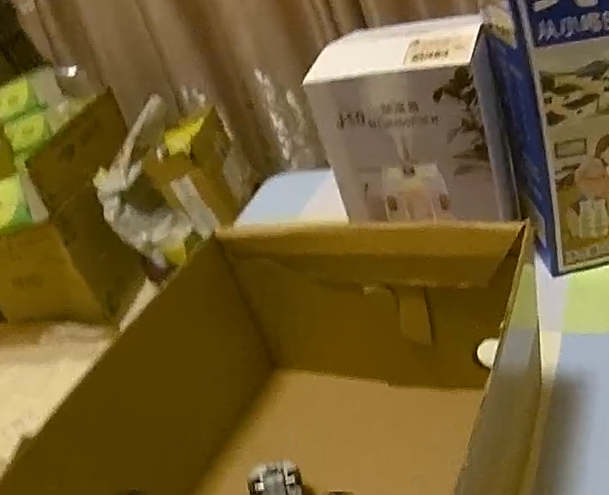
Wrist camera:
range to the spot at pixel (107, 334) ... 1.15 m
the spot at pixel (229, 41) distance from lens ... 1.64 m
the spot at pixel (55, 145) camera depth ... 1.16 m
